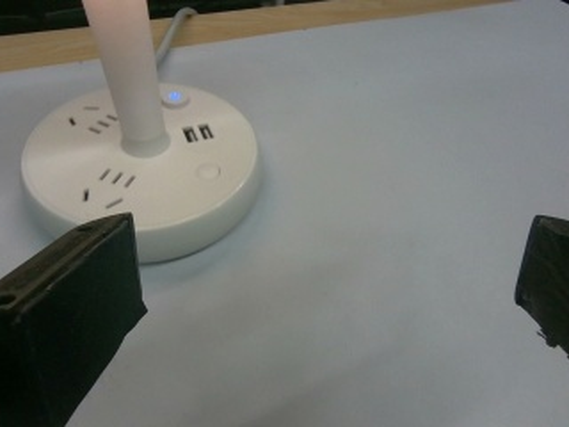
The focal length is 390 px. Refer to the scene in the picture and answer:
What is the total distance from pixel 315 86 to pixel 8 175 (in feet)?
0.702

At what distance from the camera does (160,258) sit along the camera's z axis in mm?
178

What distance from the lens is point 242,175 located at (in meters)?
0.191

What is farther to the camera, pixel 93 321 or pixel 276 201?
pixel 276 201

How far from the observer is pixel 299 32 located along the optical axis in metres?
0.359

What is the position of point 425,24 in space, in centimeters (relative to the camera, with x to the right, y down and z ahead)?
(15.3, -20.5, 41.1)

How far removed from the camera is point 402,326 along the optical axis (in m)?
0.178

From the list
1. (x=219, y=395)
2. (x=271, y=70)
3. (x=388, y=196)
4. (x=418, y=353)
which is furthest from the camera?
(x=271, y=70)

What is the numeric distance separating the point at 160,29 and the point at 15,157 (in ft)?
0.651

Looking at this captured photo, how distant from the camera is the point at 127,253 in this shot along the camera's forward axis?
3.22 inches

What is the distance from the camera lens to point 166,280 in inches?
7.02

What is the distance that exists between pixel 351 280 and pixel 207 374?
0.264ft

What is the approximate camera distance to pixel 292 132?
0.262 meters

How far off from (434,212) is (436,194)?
16 millimetres

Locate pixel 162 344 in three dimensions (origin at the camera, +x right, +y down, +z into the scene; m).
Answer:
(-0.050, 0.054, 0.159)

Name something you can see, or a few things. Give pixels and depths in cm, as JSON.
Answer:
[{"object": "lamp", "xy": [141, 164], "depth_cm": 18.6}]

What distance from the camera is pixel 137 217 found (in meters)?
0.166

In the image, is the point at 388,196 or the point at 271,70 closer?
the point at 388,196
